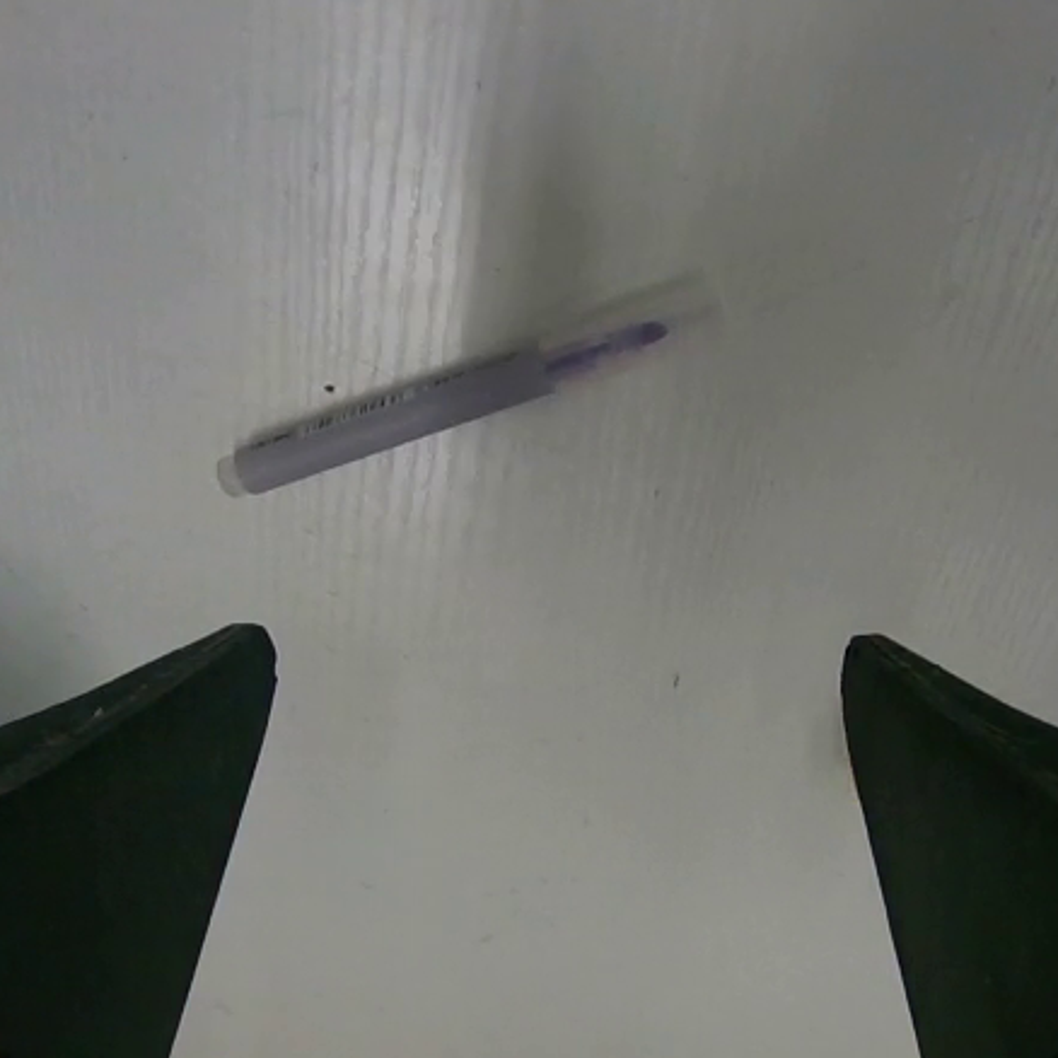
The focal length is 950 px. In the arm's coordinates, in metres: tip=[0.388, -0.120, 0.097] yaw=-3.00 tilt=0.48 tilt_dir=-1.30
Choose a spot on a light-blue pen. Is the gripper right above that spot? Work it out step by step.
Light-blue pen: at (448, 397)
Where the gripper would land: (587, 487)
Gap right in the image ≈ -0.031 m
Gap up in the image ≈ 0.022 m
Image right, in the arm's axes = (cos(yaw), sin(yaw)) = (cos(-3.00), sin(-3.00)) = (-0.990, -0.141)
Image up, in the arm's axes = (-sin(yaw), cos(yaw)) = (0.141, -0.990)
Move = gap right × image right + gap up × image up = -0.031 × (-0.990, -0.141) + 0.022 × (0.141, -0.990) = (0.034, -0.017) m
New position = tip + move = (0.388, -0.120) + (0.034, -0.017) = (0.422, -0.137) m
Length of the move = √(0.034² + (-0.017)²) = 0.038 m
Lined up (within 0.02 m)? 0.038 ≥ 0.02, so no
